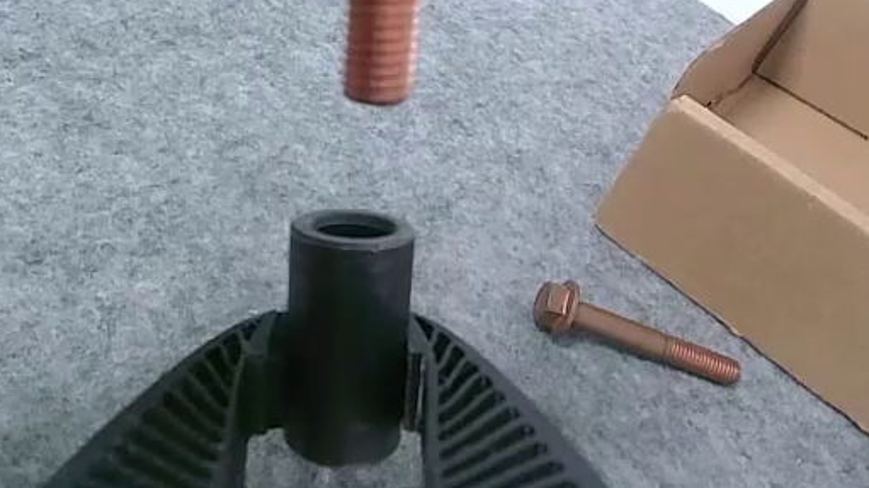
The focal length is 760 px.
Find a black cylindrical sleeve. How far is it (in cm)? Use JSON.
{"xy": [349, 330], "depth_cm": 11.9}
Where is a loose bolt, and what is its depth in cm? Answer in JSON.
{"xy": [635, 334], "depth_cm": 26.4}
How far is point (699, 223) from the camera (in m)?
0.28
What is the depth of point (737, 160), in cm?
26.1
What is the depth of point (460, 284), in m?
0.27
